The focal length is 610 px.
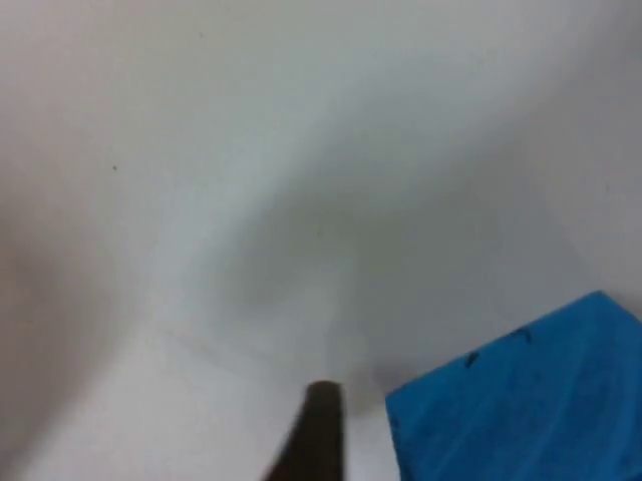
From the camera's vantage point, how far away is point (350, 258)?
122 mm

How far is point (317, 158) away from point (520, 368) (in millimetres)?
58

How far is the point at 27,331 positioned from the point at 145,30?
0.07 m

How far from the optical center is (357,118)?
11.5 centimetres

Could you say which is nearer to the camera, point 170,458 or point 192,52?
point 192,52

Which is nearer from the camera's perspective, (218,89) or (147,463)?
(218,89)

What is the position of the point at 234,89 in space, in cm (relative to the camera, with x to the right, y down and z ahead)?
(-1.6, -3.1, 11.4)

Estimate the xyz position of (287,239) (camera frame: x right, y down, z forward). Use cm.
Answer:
(-0.6, -0.4, 12.1)

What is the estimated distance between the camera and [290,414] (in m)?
0.13

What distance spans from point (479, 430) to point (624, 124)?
2.49 inches

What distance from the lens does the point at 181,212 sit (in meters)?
0.12

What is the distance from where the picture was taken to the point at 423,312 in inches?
4.94

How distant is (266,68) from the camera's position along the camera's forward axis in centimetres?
11.3

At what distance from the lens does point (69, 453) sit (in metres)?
0.13

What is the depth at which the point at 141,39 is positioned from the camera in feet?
0.36

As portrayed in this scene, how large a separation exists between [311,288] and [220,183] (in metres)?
0.03

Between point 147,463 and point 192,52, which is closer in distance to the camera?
point 192,52

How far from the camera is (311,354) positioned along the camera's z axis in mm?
128

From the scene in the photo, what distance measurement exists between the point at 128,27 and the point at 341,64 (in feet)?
0.13

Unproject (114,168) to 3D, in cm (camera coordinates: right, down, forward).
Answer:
(-3.9, -1.7, 11.8)

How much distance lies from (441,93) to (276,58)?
3.1 cm
